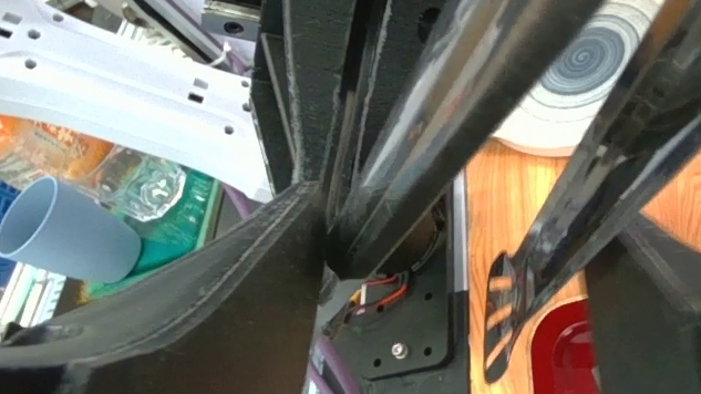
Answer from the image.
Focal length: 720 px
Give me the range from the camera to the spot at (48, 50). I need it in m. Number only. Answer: 0.409
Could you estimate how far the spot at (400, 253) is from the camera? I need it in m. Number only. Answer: 0.524
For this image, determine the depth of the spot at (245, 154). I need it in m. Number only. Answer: 0.426
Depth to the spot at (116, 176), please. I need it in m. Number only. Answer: 0.764
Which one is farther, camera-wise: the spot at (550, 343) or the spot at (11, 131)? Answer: spot at (11, 131)
